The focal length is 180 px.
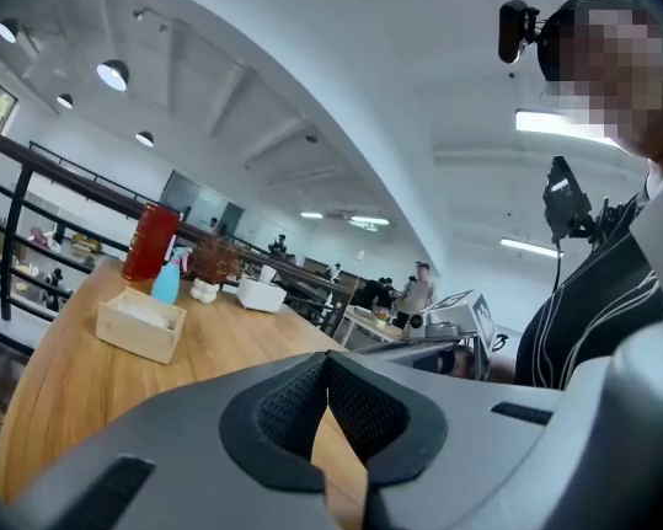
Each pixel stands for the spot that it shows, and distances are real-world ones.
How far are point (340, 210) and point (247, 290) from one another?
5087 mm

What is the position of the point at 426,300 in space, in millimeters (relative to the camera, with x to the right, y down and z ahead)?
(1532, 580, 2842)

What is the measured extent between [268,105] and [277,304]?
3.824 m

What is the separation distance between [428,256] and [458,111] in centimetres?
251.9

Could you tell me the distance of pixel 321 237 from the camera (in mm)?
6215

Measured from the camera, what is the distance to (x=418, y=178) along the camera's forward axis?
256.1cm

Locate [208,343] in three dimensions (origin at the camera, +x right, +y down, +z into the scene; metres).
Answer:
(-0.335, 0.220, 0.432)

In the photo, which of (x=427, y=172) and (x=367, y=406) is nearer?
(x=367, y=406)

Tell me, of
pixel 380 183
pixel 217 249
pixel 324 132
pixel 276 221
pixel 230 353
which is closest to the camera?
pixel 230 353

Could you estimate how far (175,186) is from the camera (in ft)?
12.814

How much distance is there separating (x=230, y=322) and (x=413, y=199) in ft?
8.991

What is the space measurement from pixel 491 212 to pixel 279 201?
19.385ft

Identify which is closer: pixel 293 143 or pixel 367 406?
pixel 367 406

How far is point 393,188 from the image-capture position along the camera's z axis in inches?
80.49

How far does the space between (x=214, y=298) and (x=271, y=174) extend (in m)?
5.692

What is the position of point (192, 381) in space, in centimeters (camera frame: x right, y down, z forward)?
(-27.5, 23.9, 28.4)

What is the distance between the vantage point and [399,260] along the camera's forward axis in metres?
5.089

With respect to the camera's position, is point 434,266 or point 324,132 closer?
point 324,132

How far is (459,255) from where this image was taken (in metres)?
4.467

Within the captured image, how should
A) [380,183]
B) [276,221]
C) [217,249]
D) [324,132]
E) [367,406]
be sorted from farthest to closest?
[276,221] > [380,183] > [324,132] > [217,249] > [367,406]

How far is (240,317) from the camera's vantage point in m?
0.700

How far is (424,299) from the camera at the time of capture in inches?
112.35

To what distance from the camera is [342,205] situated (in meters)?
5.518
